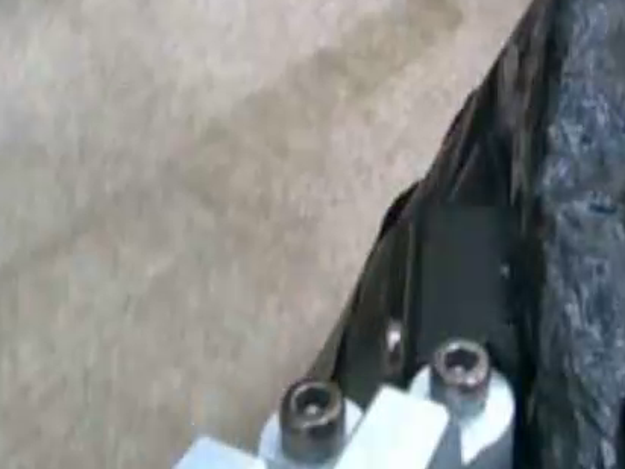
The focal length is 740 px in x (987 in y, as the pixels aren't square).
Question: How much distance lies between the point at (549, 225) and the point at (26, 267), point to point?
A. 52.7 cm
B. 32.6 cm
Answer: B

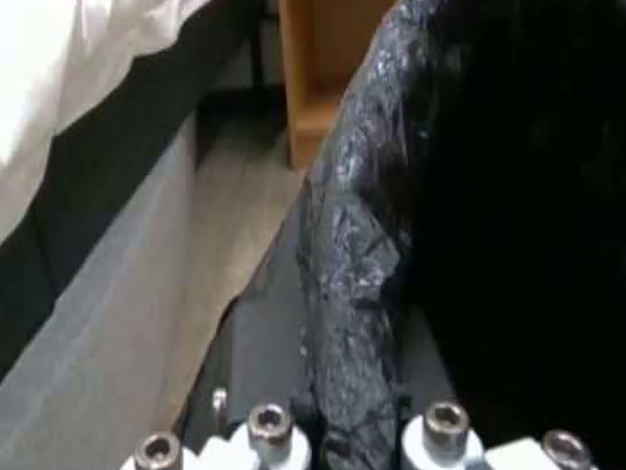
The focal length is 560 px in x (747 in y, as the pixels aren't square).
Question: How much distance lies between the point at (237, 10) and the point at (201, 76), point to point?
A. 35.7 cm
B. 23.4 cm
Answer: B

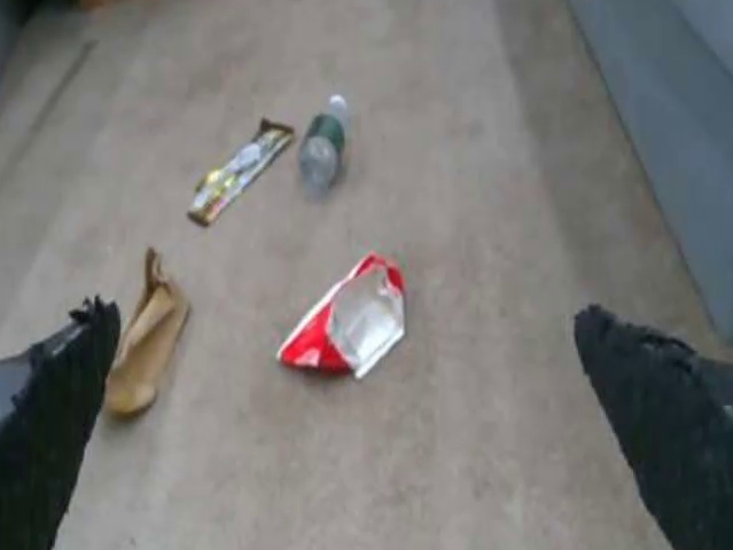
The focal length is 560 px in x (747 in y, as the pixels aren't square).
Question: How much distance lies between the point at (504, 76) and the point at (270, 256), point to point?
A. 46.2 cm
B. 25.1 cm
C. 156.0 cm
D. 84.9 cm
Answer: A

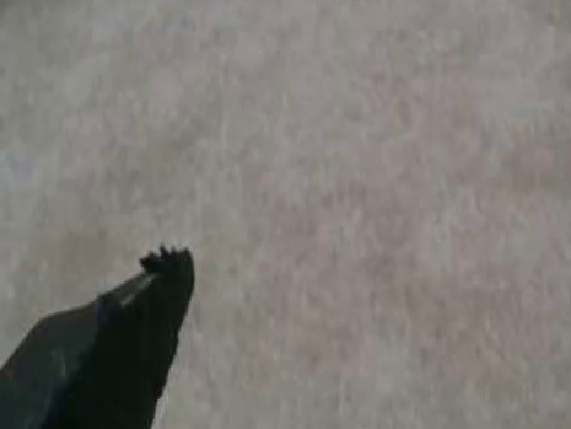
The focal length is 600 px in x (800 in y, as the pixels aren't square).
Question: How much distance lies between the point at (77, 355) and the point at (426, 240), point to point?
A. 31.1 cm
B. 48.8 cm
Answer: A

